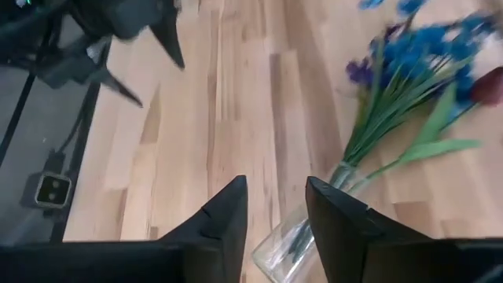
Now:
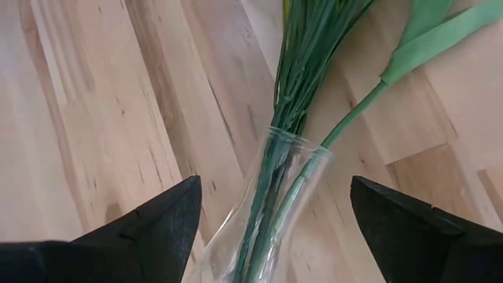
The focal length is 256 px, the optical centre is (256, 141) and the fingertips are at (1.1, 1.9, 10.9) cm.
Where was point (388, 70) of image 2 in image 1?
[403, 155]
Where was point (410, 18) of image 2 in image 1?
[417, 135]
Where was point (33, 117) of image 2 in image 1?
[198, 121]
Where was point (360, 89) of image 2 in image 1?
[387, 161]
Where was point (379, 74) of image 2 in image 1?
[398, 156]
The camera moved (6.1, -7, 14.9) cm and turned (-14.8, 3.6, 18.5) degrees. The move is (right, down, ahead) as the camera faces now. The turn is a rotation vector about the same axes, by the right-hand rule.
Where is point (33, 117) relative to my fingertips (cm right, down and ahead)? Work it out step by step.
Same point in image 1: (198, 121)
Lens distortion: small
With the camera's turn undone = (198, 121) rotated by (14.8, -3.6, -18.5) degrees = (163, 76)
Disparity in x = 163 − 33 = 130 px
Pixels from centre = 163 − 256 = -93 px
Depth = (focal length × move right − pixels from centre × move ahead) / disparity = (256 × 6.1 − (-93) × 14.9) / 130 = (1561.6 − (-1385.7)) / 130 = 2947.3 / 130 = 22.7 cm
Right of the camera ≈ -20.1 cm
Down from the camera ≈ -2.2 cm
Offset = (right, down, depth) − fingertips = (-20.1, -2.2, 22.7) − (1.1, 1.9, 10.9) = (-21.2, -4.1, 11.8) cm
Between the fingers? no
